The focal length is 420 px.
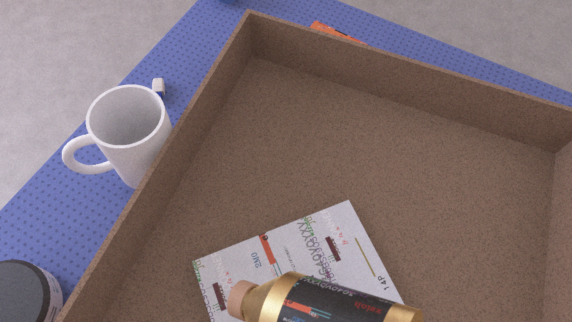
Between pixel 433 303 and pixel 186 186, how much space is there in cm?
28.0

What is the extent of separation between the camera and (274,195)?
1.487 feet

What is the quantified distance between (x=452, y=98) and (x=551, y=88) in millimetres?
168

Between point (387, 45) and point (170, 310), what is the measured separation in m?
0.42

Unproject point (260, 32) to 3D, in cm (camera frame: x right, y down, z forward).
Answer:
(-3.0, -15.5, 50.2)

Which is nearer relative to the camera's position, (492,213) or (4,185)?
(492,213)

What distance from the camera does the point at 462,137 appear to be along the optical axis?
0.50 metres

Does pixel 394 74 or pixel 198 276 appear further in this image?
pixel 394 74

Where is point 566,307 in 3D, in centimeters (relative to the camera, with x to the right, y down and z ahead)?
(25.0, 13.1, 37.1)

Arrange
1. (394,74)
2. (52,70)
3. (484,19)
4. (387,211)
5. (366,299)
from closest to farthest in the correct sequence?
(366,299) → (387,211) → (394,74) → (52,70) → (484,19)

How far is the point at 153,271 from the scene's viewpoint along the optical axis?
1.345 feet

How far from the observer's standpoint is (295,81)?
528mm

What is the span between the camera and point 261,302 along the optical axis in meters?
0.30

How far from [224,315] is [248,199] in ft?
0.40

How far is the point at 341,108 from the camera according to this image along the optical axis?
0.51 m

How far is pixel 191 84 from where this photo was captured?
0.52 m

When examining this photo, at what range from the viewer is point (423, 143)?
0.49m
